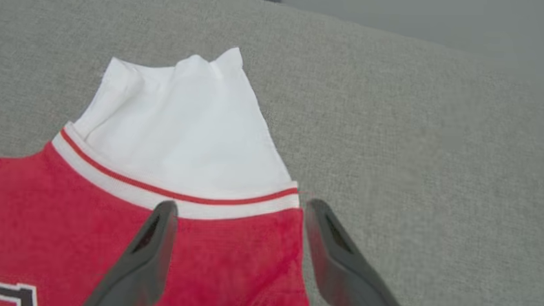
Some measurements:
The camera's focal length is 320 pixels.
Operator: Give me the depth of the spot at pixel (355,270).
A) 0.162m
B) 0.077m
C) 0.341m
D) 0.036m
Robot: B)
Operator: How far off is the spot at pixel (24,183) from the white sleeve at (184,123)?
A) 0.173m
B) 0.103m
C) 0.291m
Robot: B)
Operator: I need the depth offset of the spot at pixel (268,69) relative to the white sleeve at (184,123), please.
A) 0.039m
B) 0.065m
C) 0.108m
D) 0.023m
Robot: B)
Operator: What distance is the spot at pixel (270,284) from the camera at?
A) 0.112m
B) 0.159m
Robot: B)
